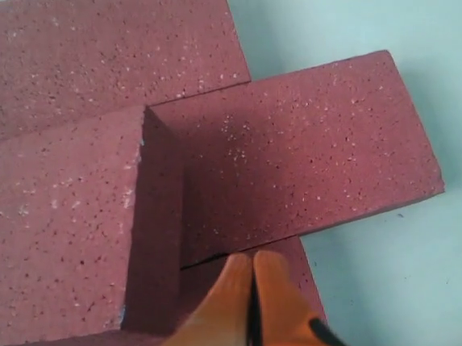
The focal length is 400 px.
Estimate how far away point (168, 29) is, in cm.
30.5
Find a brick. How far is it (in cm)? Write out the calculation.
Location: (300, 152)
Edge pixels: (274, 77), (314, 230)
Span in pixels = sqrt((314 - 274)^2 + (230 - 77)^2) = 158 px
True span: about 11.7 cm
Distance = focal length * true span / span in pixels = 400 * 11.7 / 158 = 29.6 cm
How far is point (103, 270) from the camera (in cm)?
17.6
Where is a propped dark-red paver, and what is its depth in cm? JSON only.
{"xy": [76, 231], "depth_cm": 19.0}
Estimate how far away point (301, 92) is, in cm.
29.6
